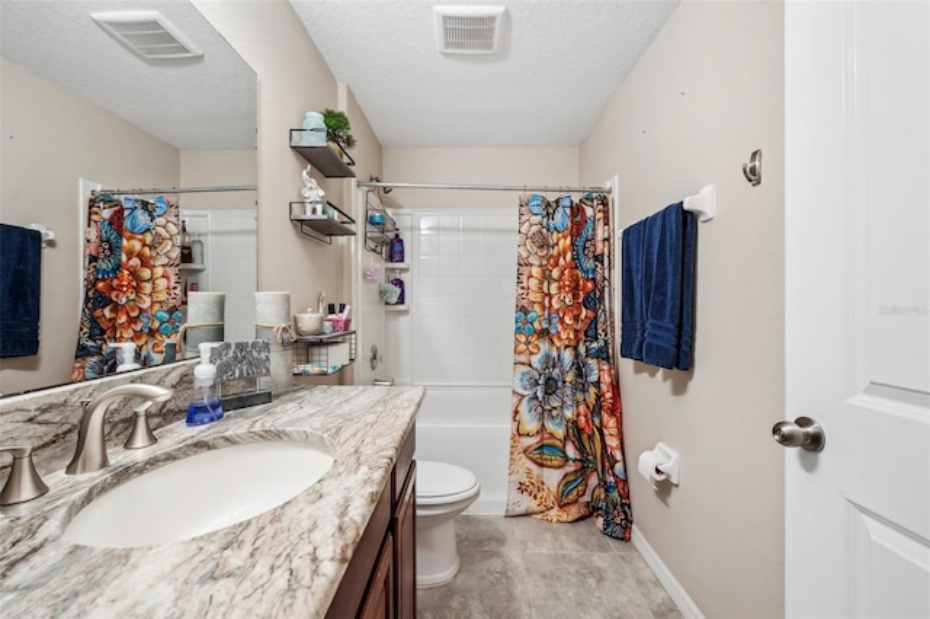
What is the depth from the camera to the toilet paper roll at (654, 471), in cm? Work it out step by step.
Edge pixels: (655, 447), (655, 489)
Physical size parallel to the image plane ~ 17.4 cm
Size in the image = 489 - 447 = 42 px
Focal length ~ 370 px
Distance = focal length * physical size / size in the image = 370 * 17.4 / 42 = 153.3 cm
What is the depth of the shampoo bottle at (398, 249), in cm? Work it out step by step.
Edge pixels: (397, 232), (397, 263)
Physical size parallel to the image plane ~ 23.2 cm
Size in the image = 263 - 232 = 31 px
Distance = focal length * physical size / size in the image = 370 * 23.2 / 31 = 276.9 cm
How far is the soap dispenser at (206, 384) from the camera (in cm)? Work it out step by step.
Edge pixels: (204, 343), (204, 425)
Physical size parallel to the image plane ~ 20.3 cm
Size in the image = 425 - 343 = 82 px
Distance = focal length * physical size / size in the image = 370 * 20.3 / 82 = 91.6 cm
